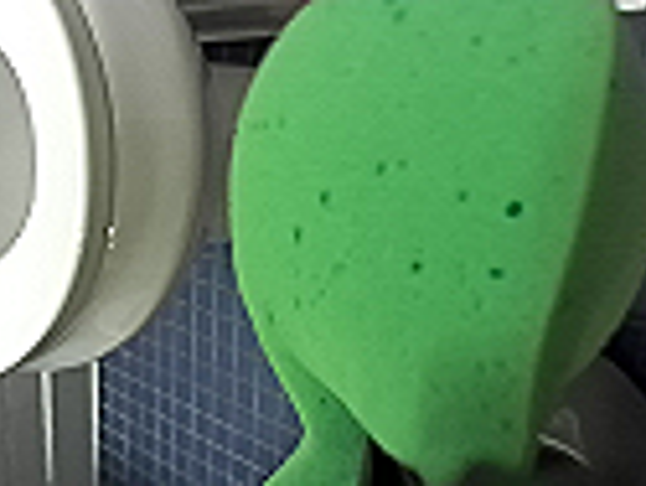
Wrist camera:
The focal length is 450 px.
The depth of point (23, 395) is 959 millimetres.
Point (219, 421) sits 855 millimetres from the camera.
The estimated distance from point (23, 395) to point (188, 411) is 364 millimetres.
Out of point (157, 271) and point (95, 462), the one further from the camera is point (95, 462).
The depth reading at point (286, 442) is 767 millimetres.
